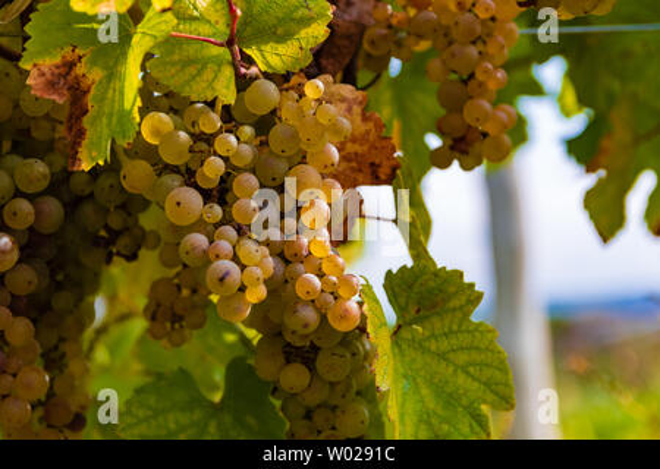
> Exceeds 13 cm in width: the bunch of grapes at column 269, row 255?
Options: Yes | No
No
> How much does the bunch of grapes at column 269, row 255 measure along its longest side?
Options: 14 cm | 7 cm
14 cm
